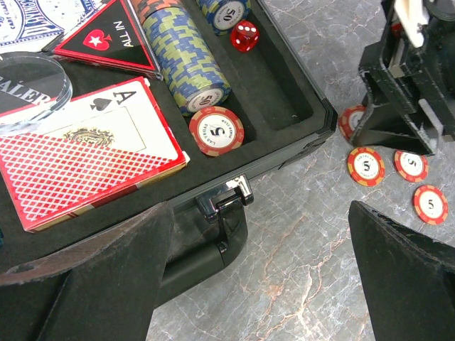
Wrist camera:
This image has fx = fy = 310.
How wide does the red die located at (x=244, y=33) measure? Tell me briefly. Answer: 0.9 inches
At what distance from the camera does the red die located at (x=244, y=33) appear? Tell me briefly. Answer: Roughly 9.8 inches.
